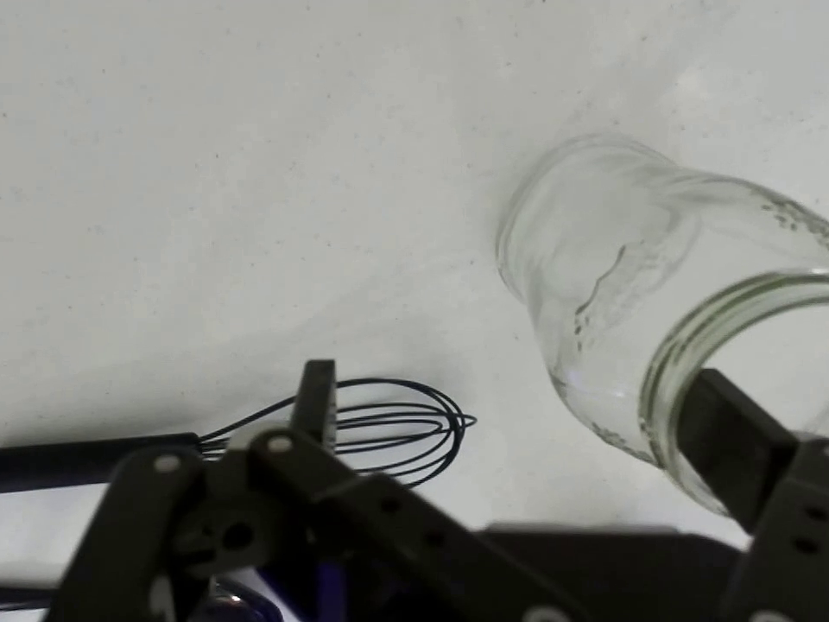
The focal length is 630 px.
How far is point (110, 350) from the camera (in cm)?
32.5
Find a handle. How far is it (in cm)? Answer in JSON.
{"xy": [33, 467], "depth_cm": 33.2}
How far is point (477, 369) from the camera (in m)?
0.325
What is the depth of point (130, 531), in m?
0.090
